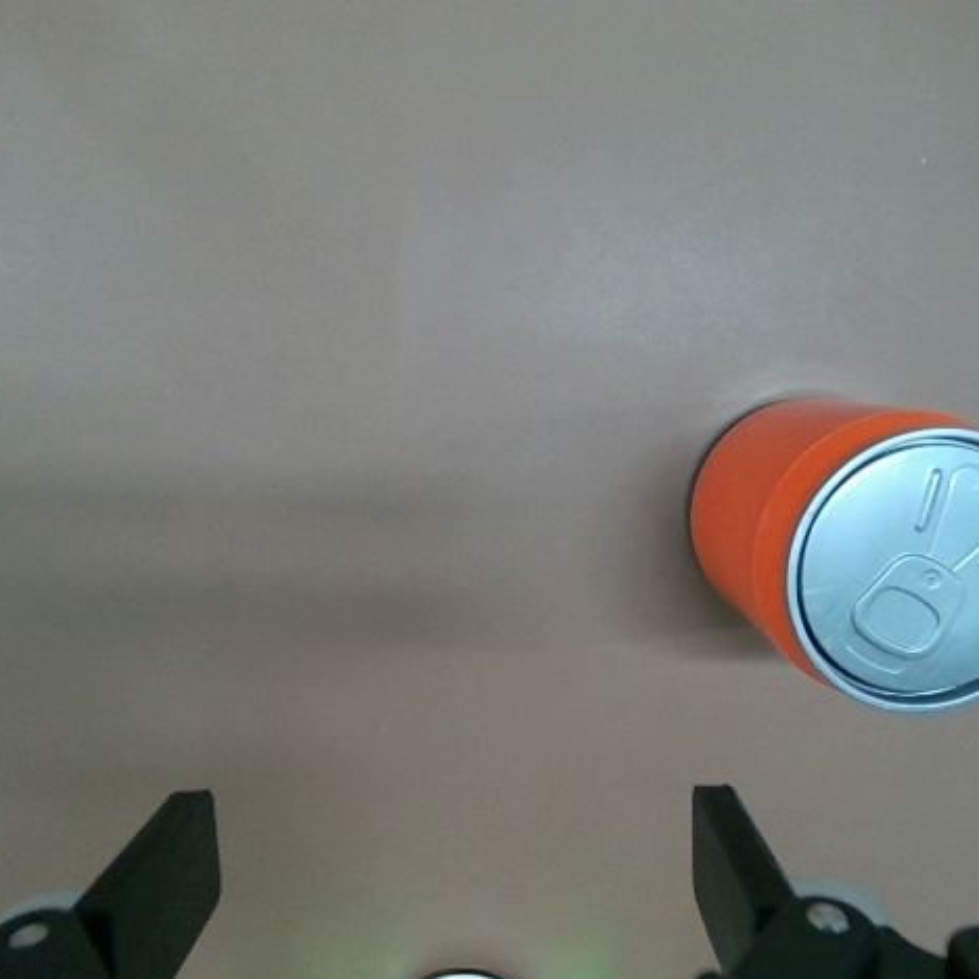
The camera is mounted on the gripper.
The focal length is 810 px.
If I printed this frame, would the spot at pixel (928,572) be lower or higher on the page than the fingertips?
In the frame, the spot at pixel (928,572) appears higher than the fingertips.
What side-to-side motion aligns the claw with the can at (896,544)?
Approximately 22.8 cm right.
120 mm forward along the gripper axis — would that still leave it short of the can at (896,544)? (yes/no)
yes
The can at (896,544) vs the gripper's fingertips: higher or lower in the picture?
The can at (896,544) is higher in the picture.
